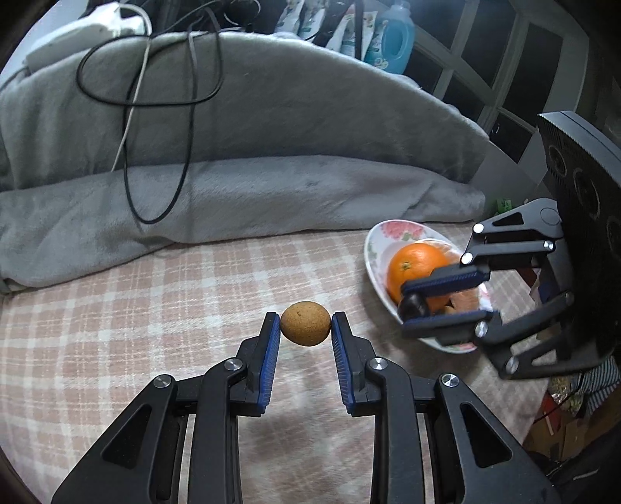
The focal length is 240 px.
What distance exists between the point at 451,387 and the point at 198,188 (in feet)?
0.720

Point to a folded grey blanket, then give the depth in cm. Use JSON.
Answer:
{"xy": [240, 154], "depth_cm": 22.9}

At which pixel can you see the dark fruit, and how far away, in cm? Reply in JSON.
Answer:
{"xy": [413, 305], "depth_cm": 13.2}

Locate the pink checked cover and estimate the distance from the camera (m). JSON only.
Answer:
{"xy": [135, 309], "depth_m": 0.157}

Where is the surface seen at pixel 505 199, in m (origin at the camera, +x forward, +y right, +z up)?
(0.609, 0.705, 0.205)

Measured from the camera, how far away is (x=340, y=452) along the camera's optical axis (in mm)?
125

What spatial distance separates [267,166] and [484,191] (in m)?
0.607

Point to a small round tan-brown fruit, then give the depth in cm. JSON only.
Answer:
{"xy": [306, 323], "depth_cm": 11.5}

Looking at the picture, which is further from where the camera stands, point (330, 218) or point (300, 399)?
point (330, 218)

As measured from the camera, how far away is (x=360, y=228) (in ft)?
0.989

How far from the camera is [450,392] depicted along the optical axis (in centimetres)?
5.9

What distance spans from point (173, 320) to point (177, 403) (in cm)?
12.0

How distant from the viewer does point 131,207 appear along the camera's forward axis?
16.4 cm

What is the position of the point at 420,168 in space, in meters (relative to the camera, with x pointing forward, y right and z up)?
(0.337, 0.186, 0.144)

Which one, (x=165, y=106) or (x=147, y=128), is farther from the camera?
(x=147, y=128)

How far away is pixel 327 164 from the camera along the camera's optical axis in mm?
256

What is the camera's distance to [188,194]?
18.7 cm

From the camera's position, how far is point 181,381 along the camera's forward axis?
7.1 cm

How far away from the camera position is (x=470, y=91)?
1.079m

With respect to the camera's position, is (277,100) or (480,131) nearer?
(277,100)

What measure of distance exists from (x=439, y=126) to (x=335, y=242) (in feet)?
0.852
